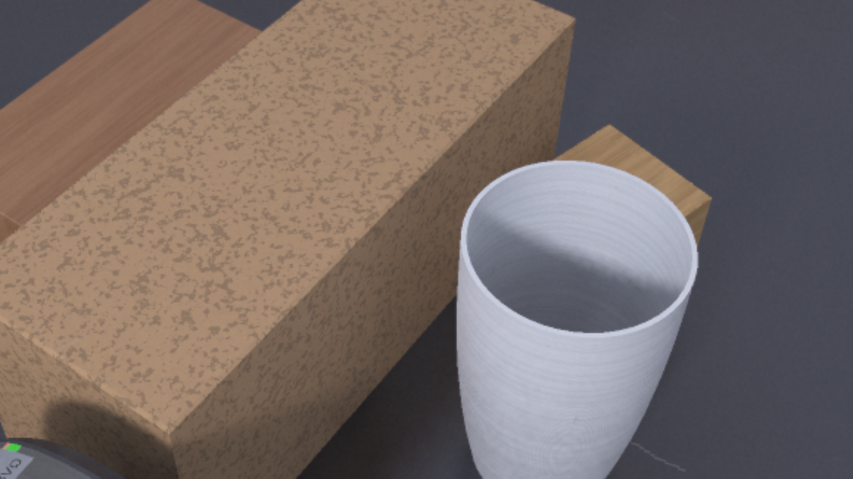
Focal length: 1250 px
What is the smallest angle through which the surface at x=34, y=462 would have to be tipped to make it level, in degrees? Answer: 15
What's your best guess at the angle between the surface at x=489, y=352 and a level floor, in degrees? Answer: 89
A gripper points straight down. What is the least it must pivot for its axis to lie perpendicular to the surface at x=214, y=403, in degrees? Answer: 90
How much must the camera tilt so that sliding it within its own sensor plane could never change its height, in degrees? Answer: 42
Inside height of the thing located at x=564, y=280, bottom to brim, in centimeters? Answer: 7.1
